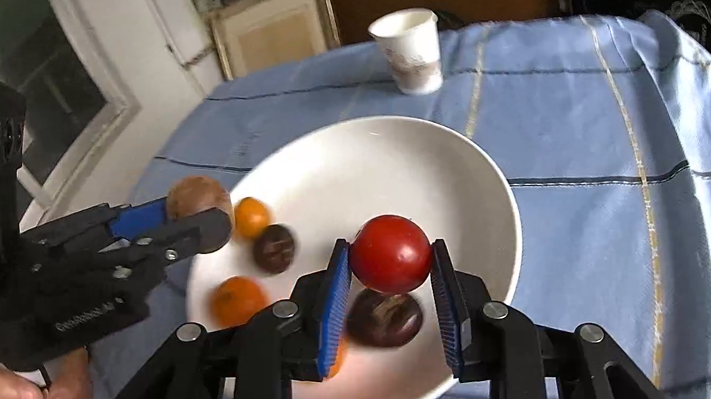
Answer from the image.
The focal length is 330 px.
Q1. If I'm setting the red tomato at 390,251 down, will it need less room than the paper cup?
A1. Yes.

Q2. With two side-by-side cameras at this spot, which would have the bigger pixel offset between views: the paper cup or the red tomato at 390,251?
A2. The red tomato.

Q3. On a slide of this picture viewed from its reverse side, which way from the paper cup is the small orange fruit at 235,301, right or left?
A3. Right.

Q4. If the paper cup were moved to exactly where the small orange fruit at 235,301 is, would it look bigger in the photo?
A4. Yes.

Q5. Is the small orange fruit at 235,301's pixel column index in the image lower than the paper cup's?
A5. Yes.

